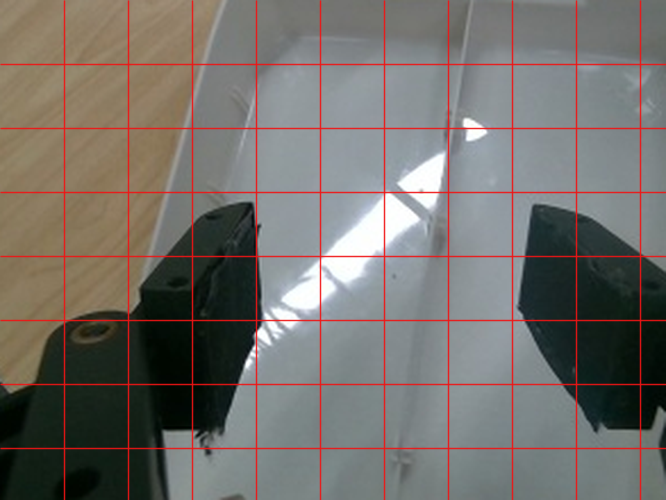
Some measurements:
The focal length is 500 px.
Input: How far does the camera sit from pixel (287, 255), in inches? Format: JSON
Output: {"estimate_in": 7.0}
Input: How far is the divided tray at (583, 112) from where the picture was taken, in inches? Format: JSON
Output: {"estimate_in": 6.7}
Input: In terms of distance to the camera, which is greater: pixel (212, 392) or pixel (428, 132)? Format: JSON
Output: {"estimate": "pixel (428, 132)"}
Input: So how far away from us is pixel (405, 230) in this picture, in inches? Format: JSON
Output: {"estimate_in": 6.8}
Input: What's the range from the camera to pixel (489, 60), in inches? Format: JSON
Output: {"estimate_in": 7.1}
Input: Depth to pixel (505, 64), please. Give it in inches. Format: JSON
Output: {"estimate_in": 7.1}
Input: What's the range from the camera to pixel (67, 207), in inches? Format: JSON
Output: {"estimate_in": 7.9}
